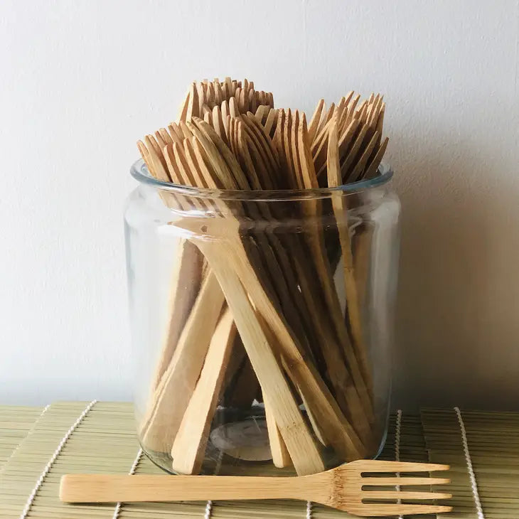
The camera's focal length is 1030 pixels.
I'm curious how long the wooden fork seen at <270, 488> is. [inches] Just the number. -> 7.0
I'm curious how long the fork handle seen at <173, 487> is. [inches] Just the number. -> 4.3
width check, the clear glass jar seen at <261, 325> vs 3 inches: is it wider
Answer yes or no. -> yes
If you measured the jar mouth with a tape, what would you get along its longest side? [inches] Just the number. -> 4.4
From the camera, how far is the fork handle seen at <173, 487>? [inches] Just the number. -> 18.4
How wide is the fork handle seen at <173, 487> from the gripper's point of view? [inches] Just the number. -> 0.4
